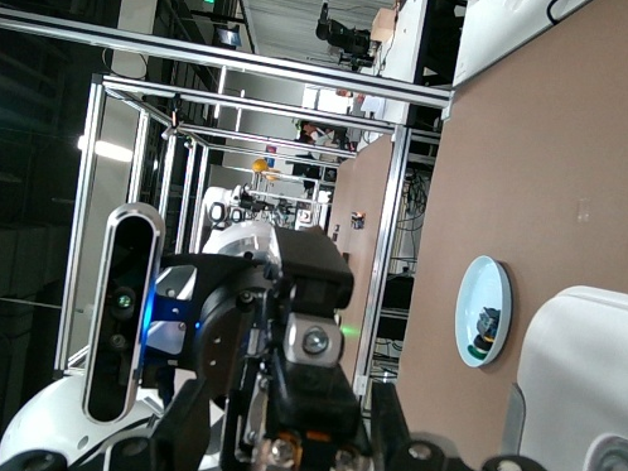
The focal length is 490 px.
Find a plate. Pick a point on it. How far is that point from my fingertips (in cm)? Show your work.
Where the fingertips would meet: at (291, 407), depth: about 16.4 cm
Plate: at (484, 287), depth: about 80.0 cm
Ahead = object depth - fingertip depth = 80.0 - 16.4 = 63.6 cm
Right of the fingertips: about 27.6 cm
Down from the fingertips: about 3.5 cm
Distance = sqrt(ahead^2 + right^2 + down^2) = sqrt(63.6^2 + 27.6^2 + 3.5^2) = 69.4 cm
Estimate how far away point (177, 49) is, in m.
1.189
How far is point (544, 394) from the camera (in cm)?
33.8
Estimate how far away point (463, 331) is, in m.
0.847
